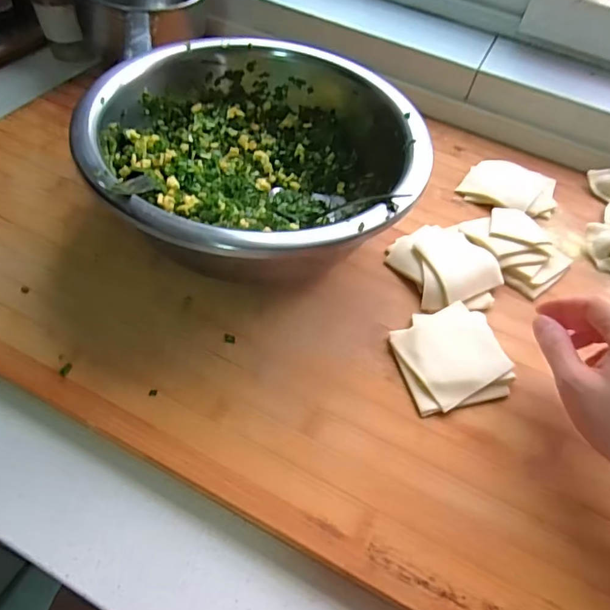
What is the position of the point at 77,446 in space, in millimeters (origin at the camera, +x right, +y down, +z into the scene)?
(-147, 91, 314)

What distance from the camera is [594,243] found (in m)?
0.461

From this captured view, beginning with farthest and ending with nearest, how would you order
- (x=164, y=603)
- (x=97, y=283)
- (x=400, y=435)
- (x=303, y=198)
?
(x=303, y=198)
(x=97, y=283)
(x=400, y=435)
(x=164, y=603)

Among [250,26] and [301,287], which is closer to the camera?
[301,287]

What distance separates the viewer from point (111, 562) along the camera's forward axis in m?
0.285

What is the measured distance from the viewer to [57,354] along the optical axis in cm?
33.8

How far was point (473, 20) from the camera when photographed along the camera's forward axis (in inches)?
24.39

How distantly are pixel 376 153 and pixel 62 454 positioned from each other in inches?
13.44

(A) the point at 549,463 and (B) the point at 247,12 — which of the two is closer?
(A) the point at 549,463

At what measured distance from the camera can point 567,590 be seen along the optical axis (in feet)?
0.936

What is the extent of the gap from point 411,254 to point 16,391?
31.7 cm

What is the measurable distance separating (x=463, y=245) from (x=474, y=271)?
0.113 ft

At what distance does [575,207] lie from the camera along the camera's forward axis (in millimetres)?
519

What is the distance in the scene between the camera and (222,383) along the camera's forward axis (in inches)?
13.49

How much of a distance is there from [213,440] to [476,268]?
0.809 ft

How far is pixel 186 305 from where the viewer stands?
0.374 m

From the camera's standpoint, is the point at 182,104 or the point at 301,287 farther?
the point at 182,104

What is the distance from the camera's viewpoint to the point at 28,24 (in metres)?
0.618

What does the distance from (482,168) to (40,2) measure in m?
0.546

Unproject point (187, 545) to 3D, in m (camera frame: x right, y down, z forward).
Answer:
(-0.071, 0.144, 0.294)

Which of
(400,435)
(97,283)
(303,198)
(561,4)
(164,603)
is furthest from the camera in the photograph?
(561,4)

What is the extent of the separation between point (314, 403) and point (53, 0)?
0.579 m

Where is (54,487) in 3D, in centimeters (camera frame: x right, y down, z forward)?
(-15.5, 11.3, 30.1)
